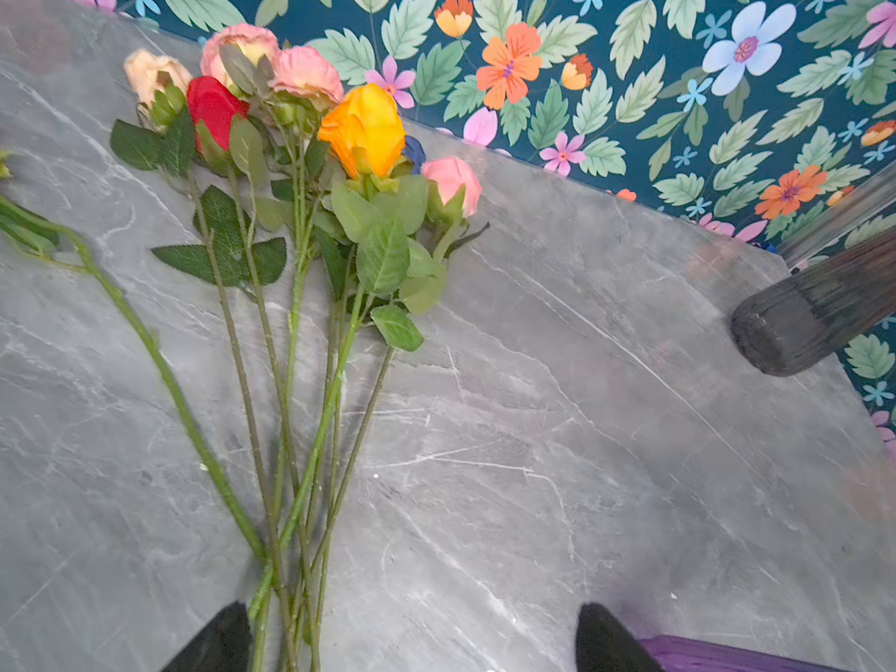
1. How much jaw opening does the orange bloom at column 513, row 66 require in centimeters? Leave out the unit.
6.6
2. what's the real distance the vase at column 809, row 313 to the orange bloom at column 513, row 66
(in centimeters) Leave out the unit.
42.2
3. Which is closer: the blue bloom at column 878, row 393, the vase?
vase
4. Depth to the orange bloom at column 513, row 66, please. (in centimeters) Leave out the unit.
49.3
